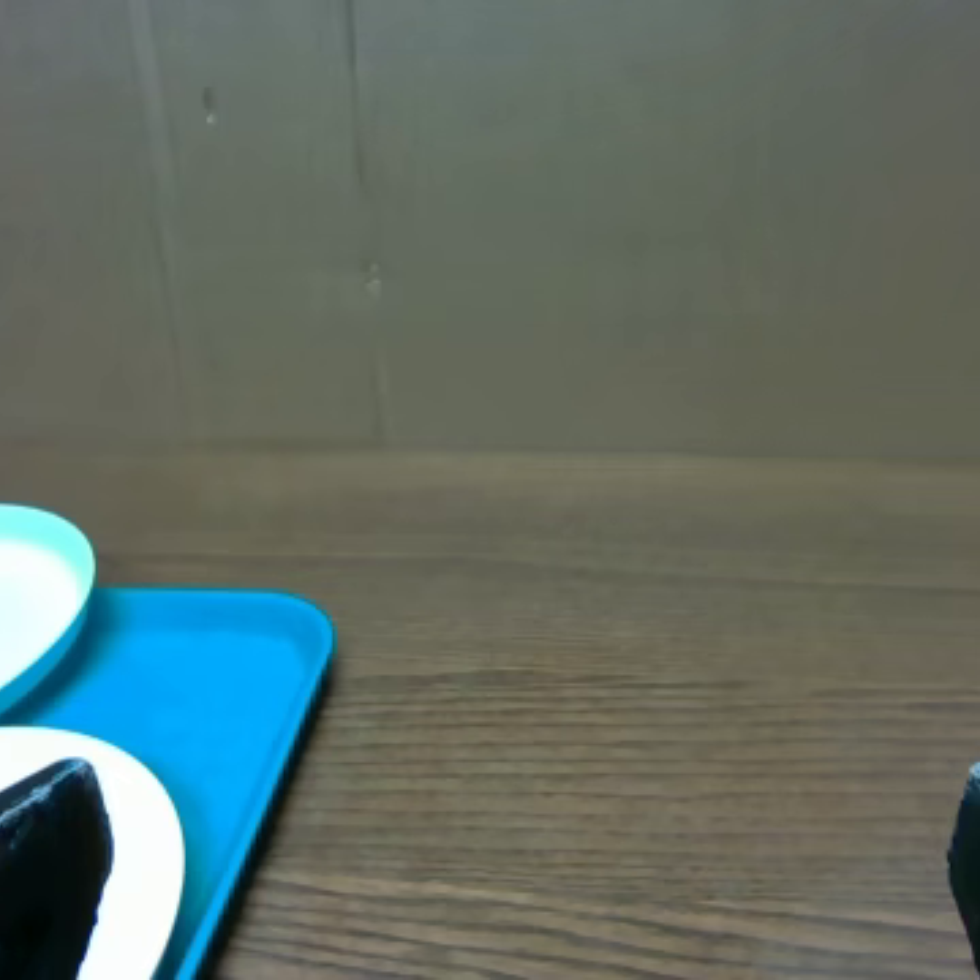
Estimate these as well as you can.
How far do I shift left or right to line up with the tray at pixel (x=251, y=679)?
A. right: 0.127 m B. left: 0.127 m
B
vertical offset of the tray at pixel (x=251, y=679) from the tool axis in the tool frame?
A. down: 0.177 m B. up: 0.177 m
A
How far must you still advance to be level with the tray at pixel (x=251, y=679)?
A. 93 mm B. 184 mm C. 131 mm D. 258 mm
D
